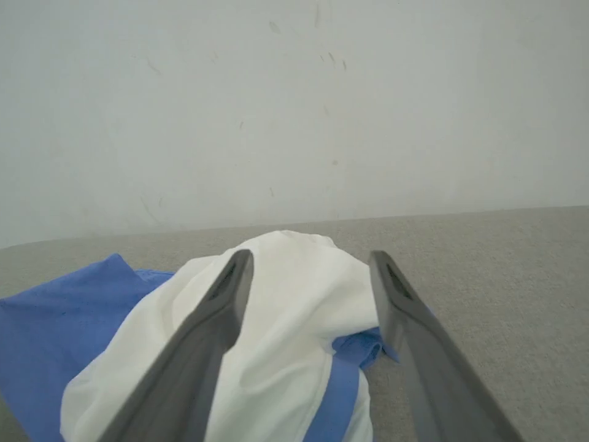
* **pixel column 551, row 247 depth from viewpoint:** 11.9 in
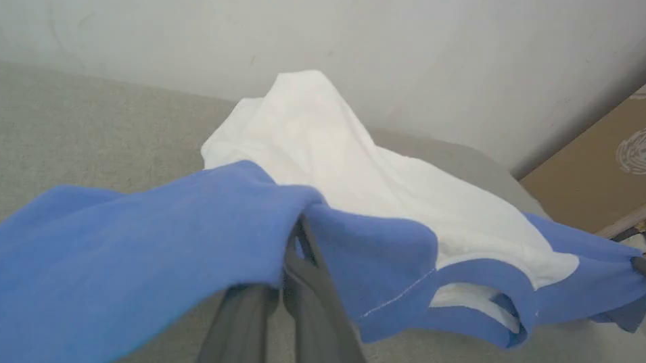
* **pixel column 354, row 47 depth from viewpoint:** 22.2 in
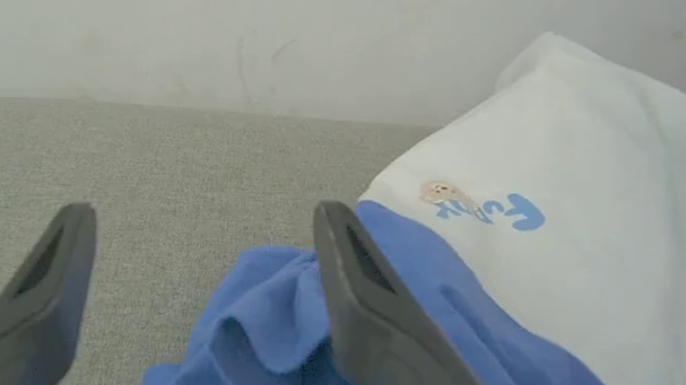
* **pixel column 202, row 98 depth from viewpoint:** 21.4 in
